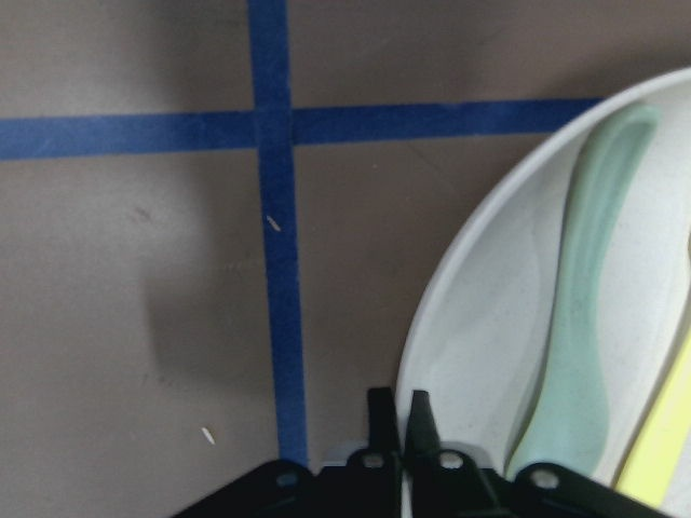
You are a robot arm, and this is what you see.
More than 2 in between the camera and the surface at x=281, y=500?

yes

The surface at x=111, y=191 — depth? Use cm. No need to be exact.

Looks like 14 cm.

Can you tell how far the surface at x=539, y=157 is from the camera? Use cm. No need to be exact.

Somewhere near 17 cm.

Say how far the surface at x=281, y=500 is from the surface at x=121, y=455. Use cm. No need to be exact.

Best guess: 10 cm.

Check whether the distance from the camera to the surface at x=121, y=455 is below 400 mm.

yes

